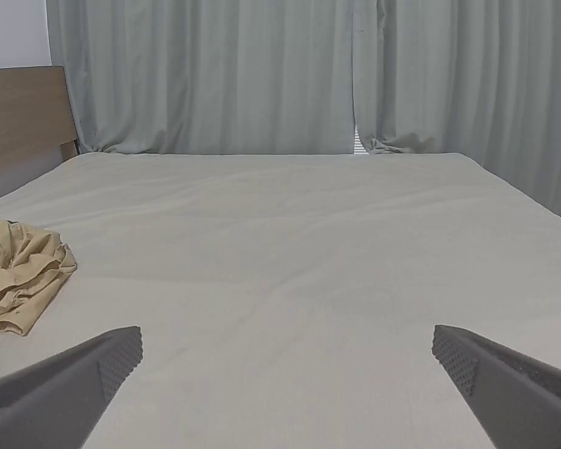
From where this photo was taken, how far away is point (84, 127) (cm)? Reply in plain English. Point (84, 127) has a depth from the camera of 143.2 centimetres.
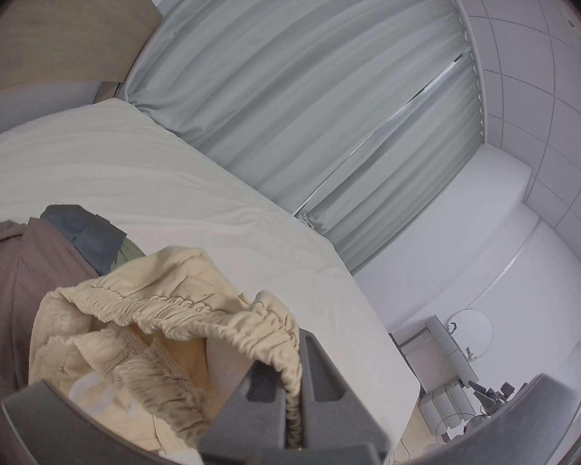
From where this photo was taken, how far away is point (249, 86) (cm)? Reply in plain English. Point (249, 86) has a depth from the camera of 80.6 centimetres.
